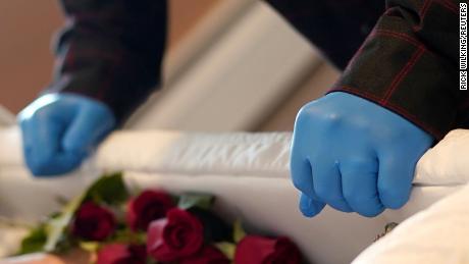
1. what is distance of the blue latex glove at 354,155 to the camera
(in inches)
roughly 34.0 inches
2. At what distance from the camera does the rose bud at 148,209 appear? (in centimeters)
roughly 109.8 centimeters
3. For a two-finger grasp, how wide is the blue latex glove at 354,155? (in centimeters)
roughly 8.8 centimeters
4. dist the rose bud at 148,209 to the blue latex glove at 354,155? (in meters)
roughly 0.288 meters
